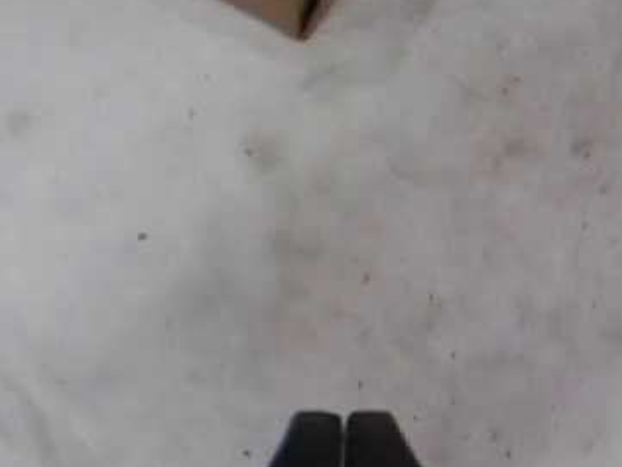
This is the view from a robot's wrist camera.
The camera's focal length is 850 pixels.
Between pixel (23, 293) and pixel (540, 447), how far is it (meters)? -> 0.161
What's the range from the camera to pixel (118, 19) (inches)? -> 10.8
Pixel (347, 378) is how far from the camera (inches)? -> 10.1
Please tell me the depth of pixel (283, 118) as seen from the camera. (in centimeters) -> 27.2
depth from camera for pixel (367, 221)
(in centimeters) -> 26.7
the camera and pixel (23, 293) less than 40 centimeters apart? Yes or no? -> Yes.
